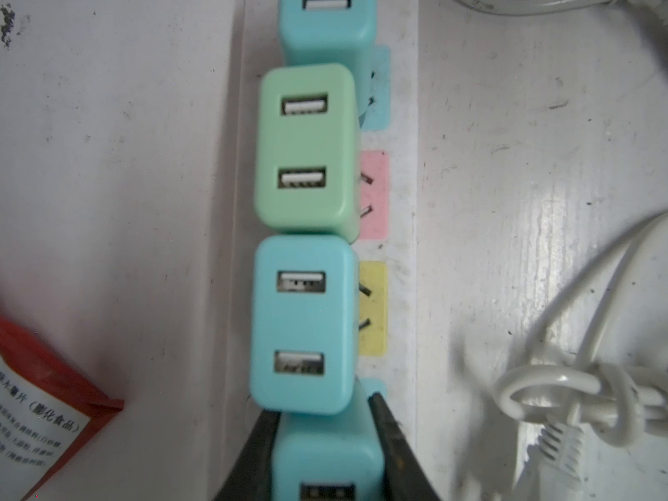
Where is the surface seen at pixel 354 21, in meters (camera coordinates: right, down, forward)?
(0.005, -0.054, 0.070)

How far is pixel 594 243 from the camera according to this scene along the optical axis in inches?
5.17

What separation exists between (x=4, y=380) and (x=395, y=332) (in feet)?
0.619

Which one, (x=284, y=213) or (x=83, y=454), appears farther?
(x=83, y=454)

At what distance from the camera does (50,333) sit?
6.29 inches

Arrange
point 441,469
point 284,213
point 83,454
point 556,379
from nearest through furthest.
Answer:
point 284,213
point 556,379
point 441,469
point 83,454

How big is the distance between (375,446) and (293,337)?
30 millimetres

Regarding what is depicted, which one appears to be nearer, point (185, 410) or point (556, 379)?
point (556, 379)

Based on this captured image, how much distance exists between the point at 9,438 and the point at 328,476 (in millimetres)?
176

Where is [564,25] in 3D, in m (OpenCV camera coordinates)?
(0.111, -0.102, 0.138)

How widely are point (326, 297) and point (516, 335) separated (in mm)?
110

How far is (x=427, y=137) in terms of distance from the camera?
0.142 metres

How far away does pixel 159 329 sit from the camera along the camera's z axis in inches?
6.01

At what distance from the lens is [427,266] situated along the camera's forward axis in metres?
0.139

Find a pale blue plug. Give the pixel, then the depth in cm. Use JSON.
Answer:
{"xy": [327, 459], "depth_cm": 6.3}

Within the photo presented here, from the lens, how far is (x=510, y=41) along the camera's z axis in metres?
0.140

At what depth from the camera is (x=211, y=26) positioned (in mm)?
160

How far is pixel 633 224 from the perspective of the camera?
130 millimetres
